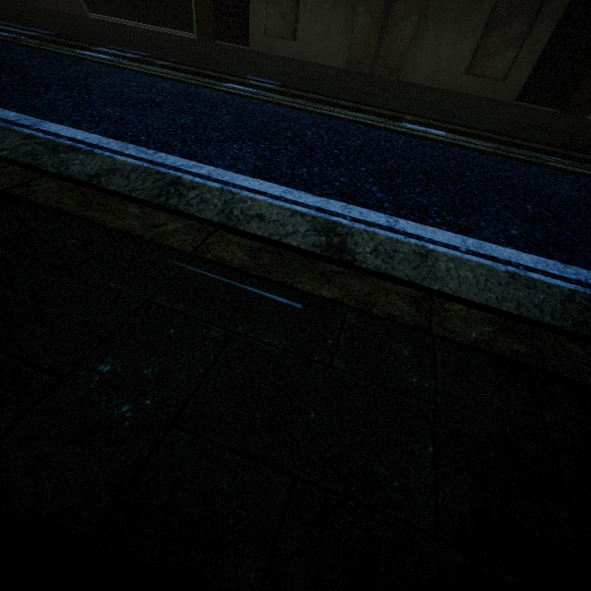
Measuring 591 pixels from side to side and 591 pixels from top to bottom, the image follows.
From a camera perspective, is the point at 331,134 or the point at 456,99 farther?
the point at 456,99

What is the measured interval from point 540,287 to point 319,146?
2.44 m

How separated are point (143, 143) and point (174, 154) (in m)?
0.35

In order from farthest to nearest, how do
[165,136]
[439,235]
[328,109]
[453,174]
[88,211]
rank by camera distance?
[328,109]
[453,174]
[165,136]
[439,235]
[88,211]

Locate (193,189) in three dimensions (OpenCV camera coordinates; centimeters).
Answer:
(-73, -75, 210)

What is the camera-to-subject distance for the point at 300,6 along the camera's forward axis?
812 cm

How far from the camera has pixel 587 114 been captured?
7.61m

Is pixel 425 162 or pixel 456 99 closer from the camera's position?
pixel 425 162

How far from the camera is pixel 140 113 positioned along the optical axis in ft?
10.6

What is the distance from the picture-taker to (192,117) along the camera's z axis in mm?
3357

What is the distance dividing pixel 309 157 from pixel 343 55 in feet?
26.1

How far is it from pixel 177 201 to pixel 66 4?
14.1m

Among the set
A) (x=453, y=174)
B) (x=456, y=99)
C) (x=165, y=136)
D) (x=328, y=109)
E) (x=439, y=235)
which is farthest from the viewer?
(x=456, y=99)

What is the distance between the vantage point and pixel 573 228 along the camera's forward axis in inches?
97.9

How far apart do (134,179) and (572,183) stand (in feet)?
15.0

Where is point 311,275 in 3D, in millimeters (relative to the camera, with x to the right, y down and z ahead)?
(84, -104, 1544)

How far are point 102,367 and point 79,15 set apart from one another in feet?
48.5

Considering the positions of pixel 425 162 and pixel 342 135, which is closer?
pixel 425 162

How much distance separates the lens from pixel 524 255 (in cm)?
204

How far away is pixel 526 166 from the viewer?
12.1ft

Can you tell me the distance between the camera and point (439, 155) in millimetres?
3549

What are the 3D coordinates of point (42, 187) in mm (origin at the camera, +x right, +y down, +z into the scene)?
(-1560, -662, 1818)

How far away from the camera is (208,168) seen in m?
2.40
